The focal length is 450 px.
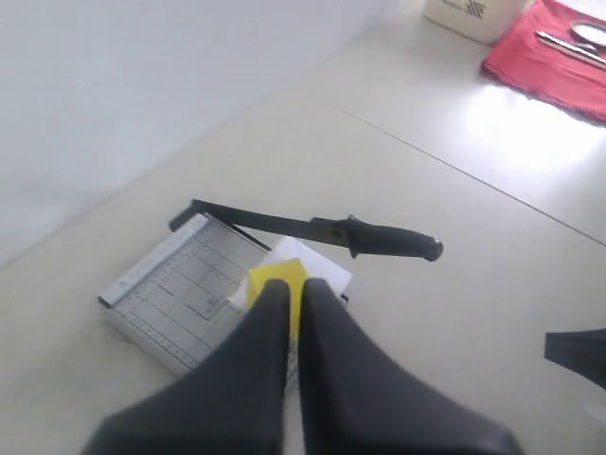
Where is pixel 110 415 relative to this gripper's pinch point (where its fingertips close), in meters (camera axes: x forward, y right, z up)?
(0.346, -0.188, -0.183)

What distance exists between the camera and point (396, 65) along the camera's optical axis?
1.036m

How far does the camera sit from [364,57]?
1.044 metres

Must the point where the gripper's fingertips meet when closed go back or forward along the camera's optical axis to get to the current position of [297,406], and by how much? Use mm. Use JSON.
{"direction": "forward", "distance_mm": 376}

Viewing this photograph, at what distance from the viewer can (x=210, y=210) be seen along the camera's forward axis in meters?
0.613

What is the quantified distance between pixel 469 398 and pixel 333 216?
0.984ft

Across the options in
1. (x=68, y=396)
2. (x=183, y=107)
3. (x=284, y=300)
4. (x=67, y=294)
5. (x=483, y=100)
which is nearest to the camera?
(x=284, y=300)

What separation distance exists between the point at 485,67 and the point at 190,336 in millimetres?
926

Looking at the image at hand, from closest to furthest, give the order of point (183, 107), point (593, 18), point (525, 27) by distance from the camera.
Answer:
point (183, 107) → point (525, 27) → point (593, 18)

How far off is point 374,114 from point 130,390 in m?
0.644

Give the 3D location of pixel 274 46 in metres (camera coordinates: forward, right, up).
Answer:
(0.829, -0.040, 0.290)

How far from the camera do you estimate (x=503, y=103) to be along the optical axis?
983 mm

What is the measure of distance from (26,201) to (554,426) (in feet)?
2.173

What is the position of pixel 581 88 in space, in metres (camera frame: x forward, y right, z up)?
(1.041, 0.645, 0.267)

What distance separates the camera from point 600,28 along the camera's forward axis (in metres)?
1.266

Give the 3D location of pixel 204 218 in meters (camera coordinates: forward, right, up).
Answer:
(0.601, -0.120, -0.015)

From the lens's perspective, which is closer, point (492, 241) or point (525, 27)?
point (492, 241)

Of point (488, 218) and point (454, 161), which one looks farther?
point (454, 161)

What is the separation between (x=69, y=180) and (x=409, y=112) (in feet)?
2.073

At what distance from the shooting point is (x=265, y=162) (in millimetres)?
758

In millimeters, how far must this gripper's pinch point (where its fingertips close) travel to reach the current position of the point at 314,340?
33

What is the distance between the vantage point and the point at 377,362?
0.078 metres

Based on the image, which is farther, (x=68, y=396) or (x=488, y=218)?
(x=488, y=218)

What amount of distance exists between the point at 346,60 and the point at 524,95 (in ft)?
1.317

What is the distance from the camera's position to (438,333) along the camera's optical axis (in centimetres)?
58.2

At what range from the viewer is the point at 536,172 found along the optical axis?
0.837 metres

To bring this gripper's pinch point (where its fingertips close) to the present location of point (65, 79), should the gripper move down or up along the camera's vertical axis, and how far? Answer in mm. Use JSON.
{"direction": "up", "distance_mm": 168}
